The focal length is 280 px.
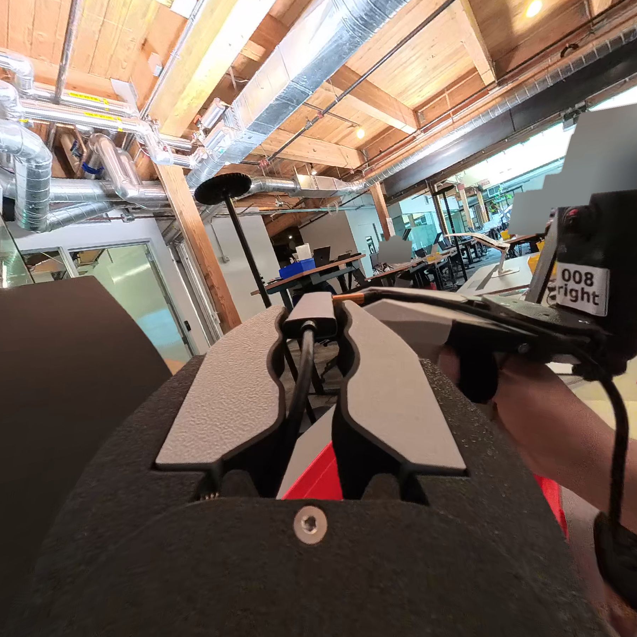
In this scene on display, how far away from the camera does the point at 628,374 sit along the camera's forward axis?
617mm

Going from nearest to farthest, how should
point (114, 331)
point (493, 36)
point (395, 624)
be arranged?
point (395, 624), point (114, 331), point (493, 36)

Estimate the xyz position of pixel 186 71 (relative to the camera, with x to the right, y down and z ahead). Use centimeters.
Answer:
(-104.9, -193.8, 228.4)

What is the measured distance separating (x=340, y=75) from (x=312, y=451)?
4223 mm

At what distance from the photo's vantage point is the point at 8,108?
6.169 ft

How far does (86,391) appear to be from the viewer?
14.00 inches

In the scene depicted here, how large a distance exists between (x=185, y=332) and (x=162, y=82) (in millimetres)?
2804

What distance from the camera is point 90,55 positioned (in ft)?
7.86

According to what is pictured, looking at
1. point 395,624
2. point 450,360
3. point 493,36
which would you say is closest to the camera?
point 395,624

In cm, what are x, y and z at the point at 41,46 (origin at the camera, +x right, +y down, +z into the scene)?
(-213.4, -207.7, 221.0)

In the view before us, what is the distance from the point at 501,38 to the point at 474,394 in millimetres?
6187

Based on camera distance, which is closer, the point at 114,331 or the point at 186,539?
the point at 186,539

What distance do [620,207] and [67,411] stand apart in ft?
1.73

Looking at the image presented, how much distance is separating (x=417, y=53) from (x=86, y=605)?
214.03 inches

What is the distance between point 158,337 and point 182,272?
1162 millimetres

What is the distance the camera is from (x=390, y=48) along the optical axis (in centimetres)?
362.8

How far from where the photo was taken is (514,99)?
4.53m

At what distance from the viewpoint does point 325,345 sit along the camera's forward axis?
149.78 inches

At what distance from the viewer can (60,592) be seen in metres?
0.04

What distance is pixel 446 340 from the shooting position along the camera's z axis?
160mm

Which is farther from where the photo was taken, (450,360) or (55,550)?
(450,360)

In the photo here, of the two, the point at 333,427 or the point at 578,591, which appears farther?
the point at 333,427

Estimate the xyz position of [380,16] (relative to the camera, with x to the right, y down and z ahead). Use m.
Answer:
(0.407, -2.000, 1.961)
